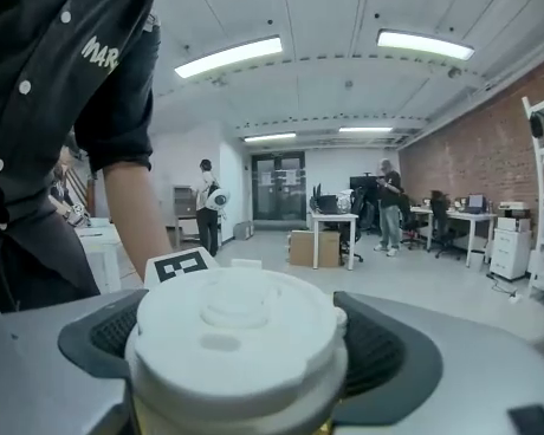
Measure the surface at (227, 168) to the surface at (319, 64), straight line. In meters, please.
~2.94m
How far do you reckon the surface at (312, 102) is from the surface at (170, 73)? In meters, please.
~2.66m
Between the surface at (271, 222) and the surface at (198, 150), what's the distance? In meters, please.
~3.18m
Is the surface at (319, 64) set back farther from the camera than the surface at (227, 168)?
nope
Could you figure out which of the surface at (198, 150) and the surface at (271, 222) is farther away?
the surface at (271, 222)
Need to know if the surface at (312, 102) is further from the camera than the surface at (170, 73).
yep
